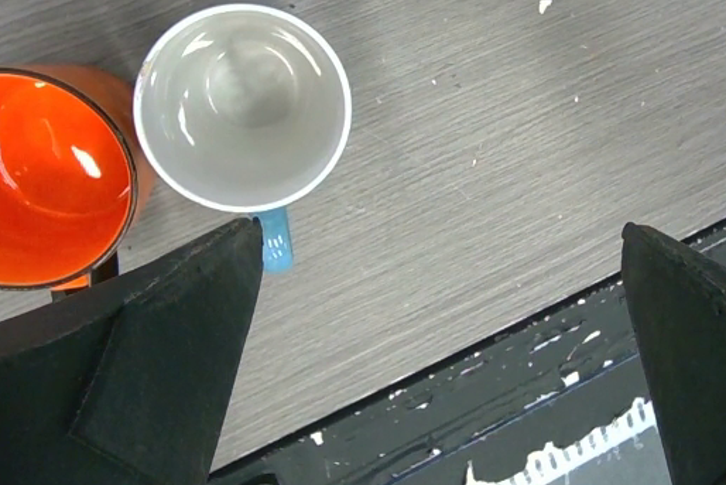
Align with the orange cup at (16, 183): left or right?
Left.
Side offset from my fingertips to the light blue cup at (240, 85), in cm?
10.9 cm left.
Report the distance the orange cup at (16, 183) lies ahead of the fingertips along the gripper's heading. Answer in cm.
10.4 cm.
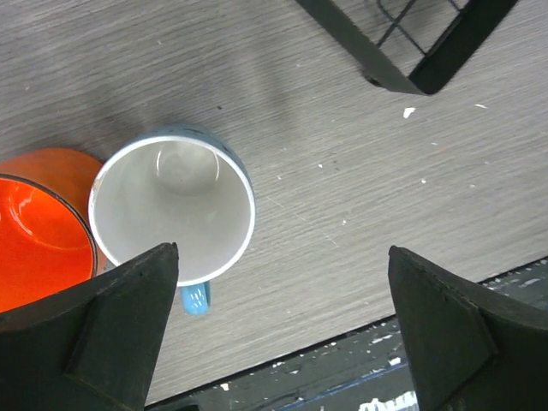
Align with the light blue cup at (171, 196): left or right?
Left.
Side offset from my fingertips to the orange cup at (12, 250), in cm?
18.6 cm left.
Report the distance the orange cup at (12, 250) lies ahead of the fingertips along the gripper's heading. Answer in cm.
5.6 cm.
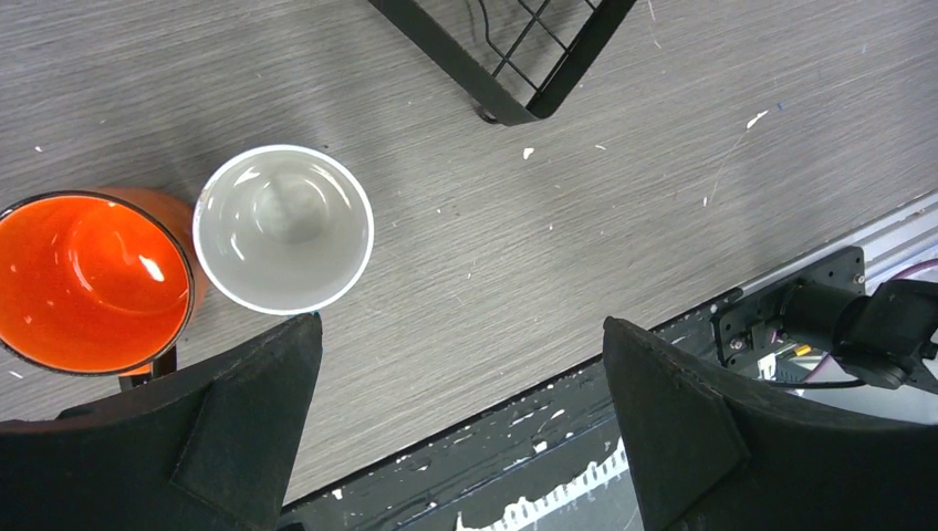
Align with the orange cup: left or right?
Left.
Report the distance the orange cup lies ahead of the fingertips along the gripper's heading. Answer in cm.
10.0 cm.
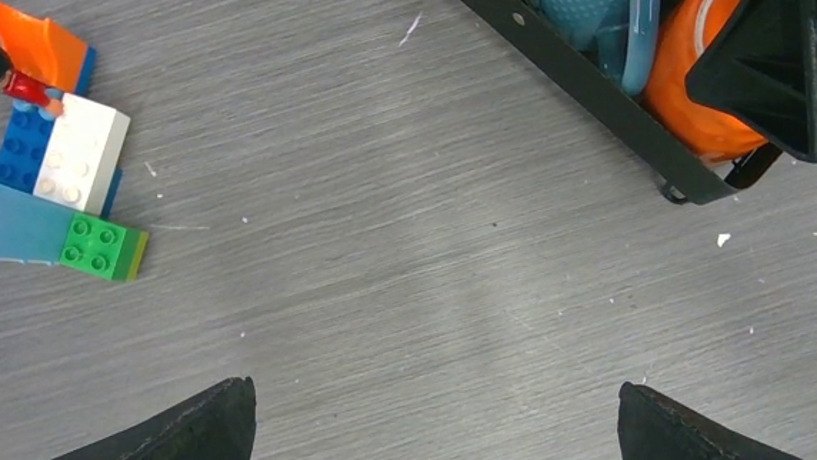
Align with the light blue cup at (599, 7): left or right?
Right.
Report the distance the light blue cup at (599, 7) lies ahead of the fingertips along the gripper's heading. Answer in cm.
24.3 cm.
